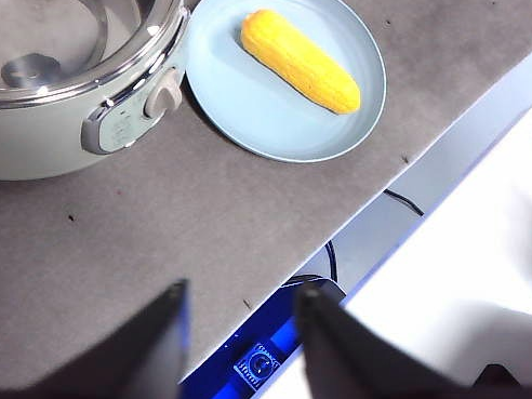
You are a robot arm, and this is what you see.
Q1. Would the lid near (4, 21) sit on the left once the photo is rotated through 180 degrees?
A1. no

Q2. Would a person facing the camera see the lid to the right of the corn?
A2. yes

